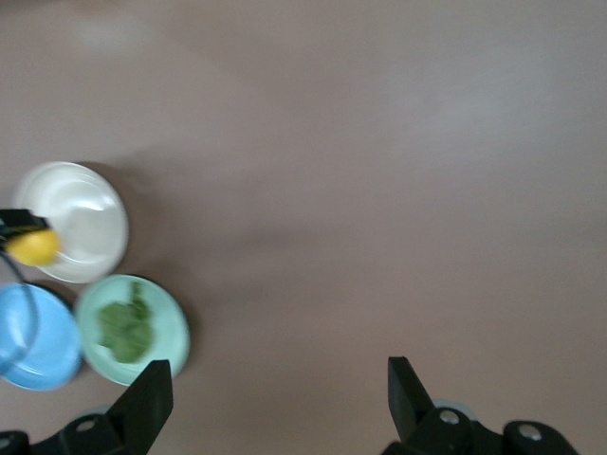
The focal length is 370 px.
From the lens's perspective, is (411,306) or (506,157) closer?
(506,157)

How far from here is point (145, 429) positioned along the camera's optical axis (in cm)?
12.4

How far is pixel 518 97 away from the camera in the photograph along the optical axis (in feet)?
1.608

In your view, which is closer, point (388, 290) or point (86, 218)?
point (388, 290)

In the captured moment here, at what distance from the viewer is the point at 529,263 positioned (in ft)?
1.713

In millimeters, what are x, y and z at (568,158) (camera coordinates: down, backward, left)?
(-95, -493, -357)

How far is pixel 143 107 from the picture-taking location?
1.865 feet

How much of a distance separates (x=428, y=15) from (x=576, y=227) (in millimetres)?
356

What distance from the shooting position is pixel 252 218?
0.573m

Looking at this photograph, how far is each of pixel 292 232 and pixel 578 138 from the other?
41.4 cm

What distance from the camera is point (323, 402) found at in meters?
0.604

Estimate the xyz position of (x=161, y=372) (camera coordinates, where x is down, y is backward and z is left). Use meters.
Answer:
(0.054, -0.138, 0.055)

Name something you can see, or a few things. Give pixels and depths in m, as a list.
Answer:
- lemon (33,246): 0.476 m
- lettuce (125,329): 0.611 m

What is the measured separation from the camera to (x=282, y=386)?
2.006 feet

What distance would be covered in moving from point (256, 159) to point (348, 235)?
180 mm

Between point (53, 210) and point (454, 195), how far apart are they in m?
0.639

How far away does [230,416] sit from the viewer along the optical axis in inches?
25.04
